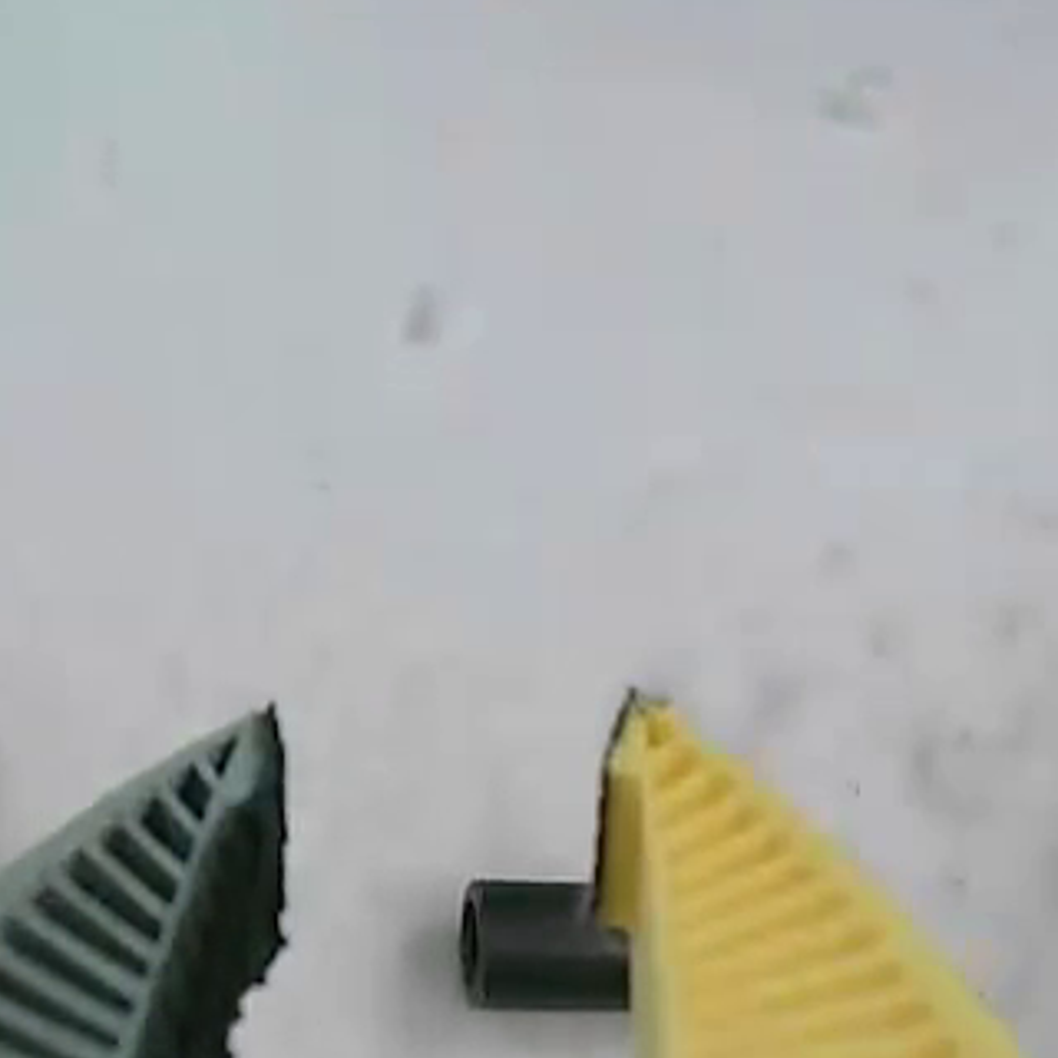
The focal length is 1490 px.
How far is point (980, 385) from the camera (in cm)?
29.8
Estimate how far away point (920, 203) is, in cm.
33.4
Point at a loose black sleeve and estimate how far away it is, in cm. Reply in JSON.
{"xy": [540, 940], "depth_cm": 20.1}
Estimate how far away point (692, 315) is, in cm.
30.2
